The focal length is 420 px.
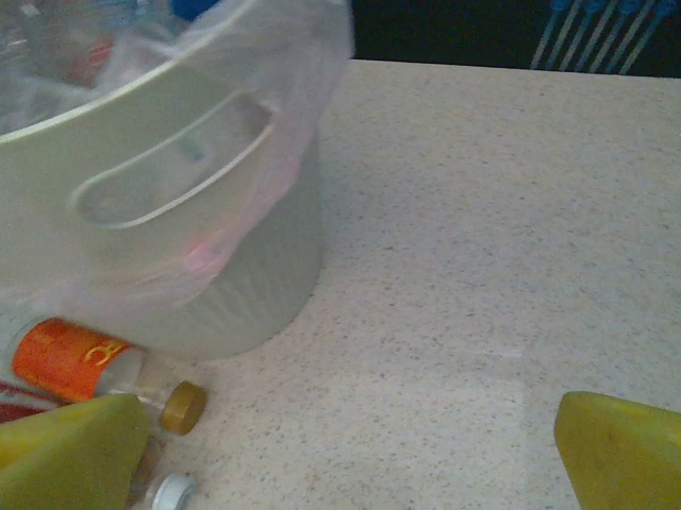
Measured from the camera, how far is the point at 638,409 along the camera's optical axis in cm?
8.0

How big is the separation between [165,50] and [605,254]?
1.425 ft

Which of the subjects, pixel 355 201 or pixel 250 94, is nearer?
pixel 250 94

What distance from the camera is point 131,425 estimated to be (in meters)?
0.09

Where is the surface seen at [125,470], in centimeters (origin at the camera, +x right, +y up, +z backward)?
(-4.5, -4.4, -8.6)

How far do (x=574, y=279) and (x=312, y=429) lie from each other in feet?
0.93

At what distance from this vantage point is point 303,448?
1.131 feet

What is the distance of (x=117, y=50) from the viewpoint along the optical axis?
0.12m

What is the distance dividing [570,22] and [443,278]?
1.130 ft

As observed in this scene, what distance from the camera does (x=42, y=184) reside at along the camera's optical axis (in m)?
0.12

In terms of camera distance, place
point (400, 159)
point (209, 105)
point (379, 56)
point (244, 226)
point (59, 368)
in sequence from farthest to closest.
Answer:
1. point (379, 56)
2. point (400, 159)
3. point (59, 368)
4. point (244, 226)
5. point (209, 105)

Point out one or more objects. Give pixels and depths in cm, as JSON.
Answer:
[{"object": "gold cap", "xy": [183, 406], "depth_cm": 32.1}]

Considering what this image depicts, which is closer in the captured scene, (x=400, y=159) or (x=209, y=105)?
(x=209, y=105)

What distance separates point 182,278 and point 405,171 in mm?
336

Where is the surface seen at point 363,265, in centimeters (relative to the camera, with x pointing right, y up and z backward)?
(2.1, -0.6, -41.9)

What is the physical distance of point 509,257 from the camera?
41.6 centimetres

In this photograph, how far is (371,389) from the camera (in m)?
0.36

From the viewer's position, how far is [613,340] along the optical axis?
14.76 inches
